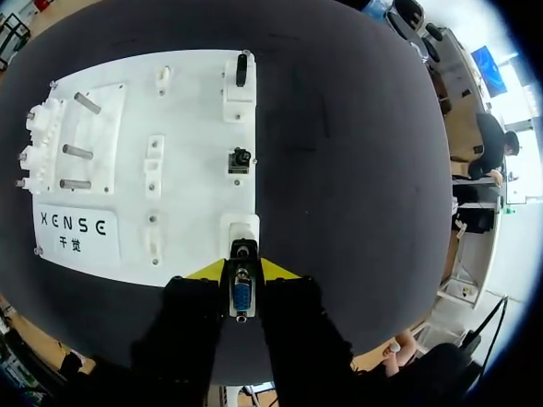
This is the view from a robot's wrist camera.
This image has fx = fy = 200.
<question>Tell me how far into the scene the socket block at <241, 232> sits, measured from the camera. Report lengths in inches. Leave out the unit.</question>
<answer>5.5</answer>
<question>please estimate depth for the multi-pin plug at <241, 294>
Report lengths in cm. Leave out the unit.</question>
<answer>9.5</answer>
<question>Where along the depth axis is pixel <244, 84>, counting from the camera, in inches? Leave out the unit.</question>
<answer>5.9</answer>
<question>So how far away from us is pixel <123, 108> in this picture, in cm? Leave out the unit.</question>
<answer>14.0</answer>
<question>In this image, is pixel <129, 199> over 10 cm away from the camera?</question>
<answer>Yep.</answer>
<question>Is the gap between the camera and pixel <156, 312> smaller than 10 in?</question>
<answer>Yep.</answer>
